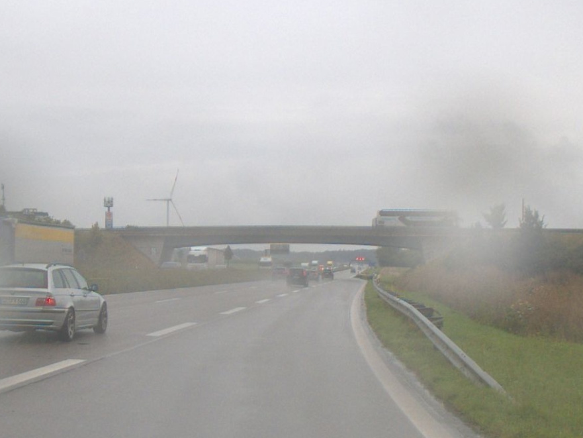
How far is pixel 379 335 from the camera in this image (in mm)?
24973

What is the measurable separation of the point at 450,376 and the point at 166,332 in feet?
31.0

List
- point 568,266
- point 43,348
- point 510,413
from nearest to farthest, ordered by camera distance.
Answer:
point 510,413 → point 43,348 → point 568,266

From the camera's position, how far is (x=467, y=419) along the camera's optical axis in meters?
12.1

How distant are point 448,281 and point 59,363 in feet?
138

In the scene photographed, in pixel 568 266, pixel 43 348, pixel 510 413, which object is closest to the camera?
pixel 510 413

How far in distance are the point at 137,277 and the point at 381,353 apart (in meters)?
41.6

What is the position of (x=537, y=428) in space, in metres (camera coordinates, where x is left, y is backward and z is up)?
(-2.29, -10.20, -1.86)

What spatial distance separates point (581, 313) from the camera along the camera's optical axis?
28303mm

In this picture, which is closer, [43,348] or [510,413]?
[510,413]

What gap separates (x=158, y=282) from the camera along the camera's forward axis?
217ft

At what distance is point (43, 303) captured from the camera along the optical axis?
18217mm

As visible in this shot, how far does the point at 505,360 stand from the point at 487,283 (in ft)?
63.9

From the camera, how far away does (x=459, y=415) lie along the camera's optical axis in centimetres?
1214

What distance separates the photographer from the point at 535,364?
61.4 feet

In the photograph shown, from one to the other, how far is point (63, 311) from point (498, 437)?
447 inches

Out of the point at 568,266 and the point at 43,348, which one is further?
the point at 568,266

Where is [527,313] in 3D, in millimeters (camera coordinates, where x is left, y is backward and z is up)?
(-6684, -31259, -2584)

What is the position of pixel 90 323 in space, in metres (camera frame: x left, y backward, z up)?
(4.08, -21.39, -2.01)

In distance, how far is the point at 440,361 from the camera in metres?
17.7

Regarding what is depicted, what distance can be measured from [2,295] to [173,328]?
7.15m

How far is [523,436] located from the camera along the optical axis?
393 inches
